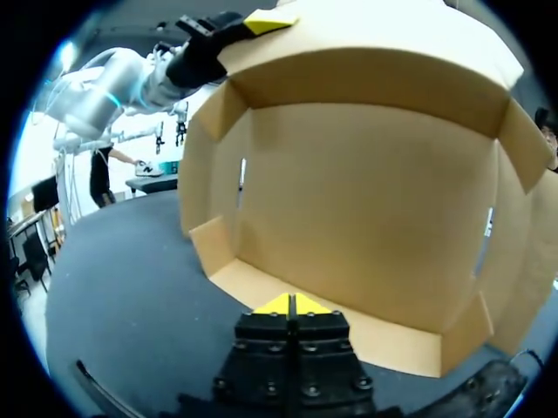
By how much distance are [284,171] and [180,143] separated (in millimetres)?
1497

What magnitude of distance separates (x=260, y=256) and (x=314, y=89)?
0.145 m

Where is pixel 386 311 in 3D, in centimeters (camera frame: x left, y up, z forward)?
(-6.5, -6.0, 10.2)

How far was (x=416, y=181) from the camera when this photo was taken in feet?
0.301

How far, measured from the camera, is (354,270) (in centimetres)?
11.6

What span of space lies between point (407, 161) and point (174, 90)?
0.995ft

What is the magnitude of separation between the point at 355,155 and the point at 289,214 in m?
0.063

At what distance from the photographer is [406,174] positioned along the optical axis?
3.72 inches

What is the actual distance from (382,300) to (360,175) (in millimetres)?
83

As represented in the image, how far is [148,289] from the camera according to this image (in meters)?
0.111

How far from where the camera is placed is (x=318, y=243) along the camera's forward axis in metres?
0.127

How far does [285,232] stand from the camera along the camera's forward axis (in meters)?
0.140

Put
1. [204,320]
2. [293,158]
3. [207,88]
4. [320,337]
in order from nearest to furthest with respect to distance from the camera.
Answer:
[320,337], [204,320], [293,158], [207,88]

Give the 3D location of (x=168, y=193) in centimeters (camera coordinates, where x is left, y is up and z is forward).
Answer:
(40.4, 9.9, 49.5)

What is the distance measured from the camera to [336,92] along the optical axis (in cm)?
10.3

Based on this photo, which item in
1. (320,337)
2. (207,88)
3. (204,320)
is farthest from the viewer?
(207,88)

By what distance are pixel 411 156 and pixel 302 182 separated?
0.252 feet

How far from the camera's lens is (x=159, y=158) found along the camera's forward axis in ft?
7.356

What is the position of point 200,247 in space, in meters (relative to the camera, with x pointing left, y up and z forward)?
(0.076, -0.020, 0.139)

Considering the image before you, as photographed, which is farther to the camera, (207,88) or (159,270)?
(207,88)

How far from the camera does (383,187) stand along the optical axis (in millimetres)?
97

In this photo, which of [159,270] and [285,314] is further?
[159,270]

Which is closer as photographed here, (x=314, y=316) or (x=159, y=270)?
(x=314, y=316)
